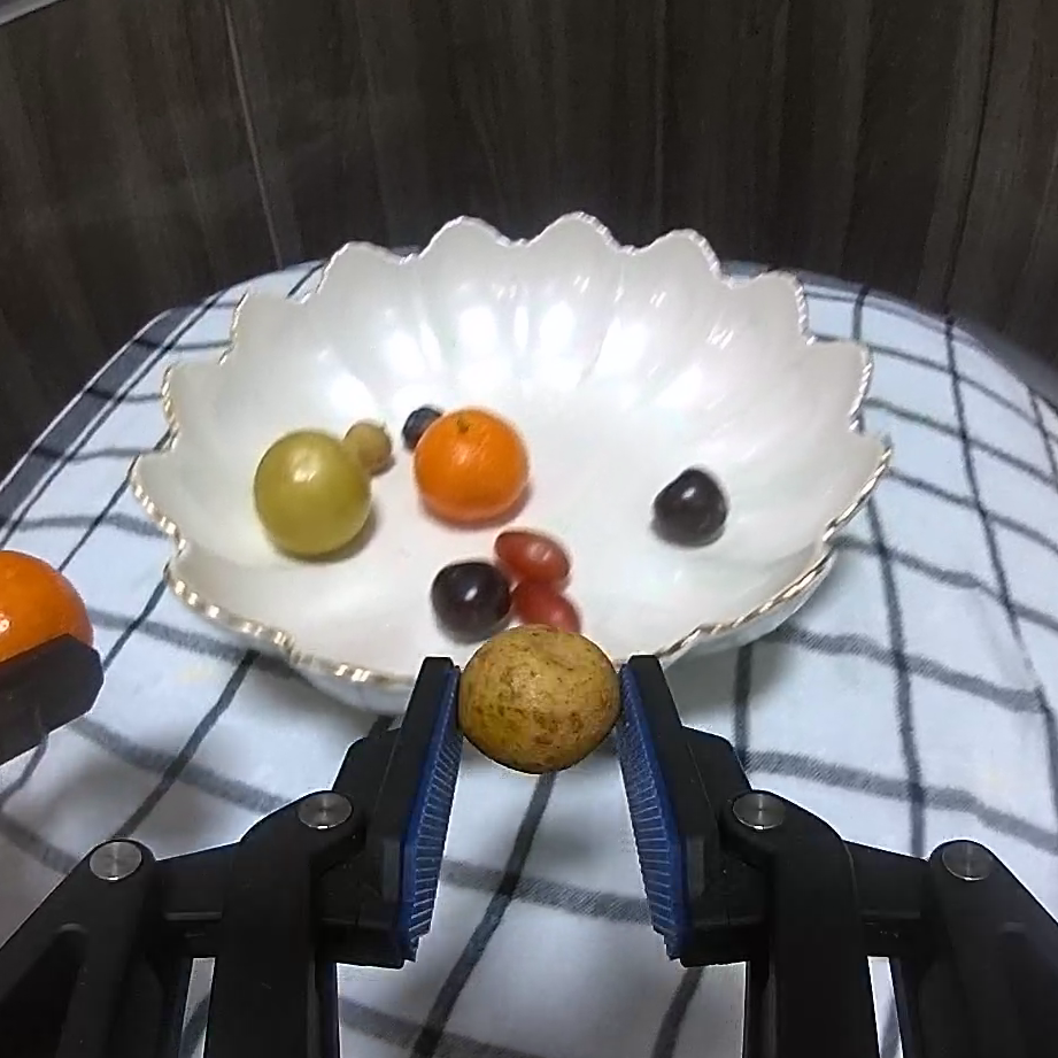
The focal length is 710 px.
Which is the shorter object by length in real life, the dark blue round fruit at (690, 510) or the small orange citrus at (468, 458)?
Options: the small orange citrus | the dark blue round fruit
the dark blue round fruit
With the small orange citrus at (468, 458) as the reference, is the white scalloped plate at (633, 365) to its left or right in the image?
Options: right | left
right
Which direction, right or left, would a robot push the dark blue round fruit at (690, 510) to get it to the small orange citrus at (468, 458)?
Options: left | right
left
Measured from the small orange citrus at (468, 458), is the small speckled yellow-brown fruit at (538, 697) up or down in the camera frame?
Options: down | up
down
